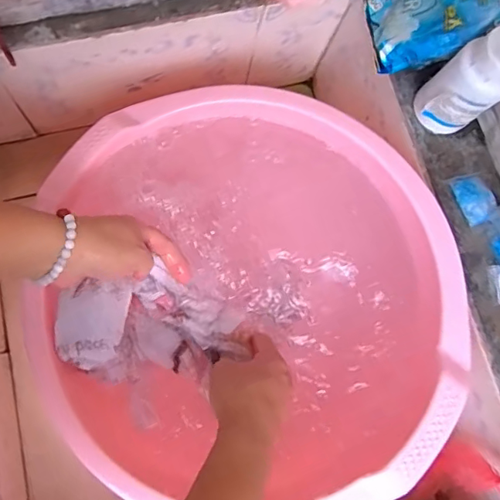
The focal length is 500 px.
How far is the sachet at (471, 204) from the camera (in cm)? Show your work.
Edges: (460, 176), (485, 222)
Real span ≈ 5.1 cm
Span in the image = sqrt((485 - 460)^2 + (222 - 176)^2) = 52 px
Distance from the camera = focal length * real span / span in the image = 500 * 5.1 / 52 = 49.0 cm
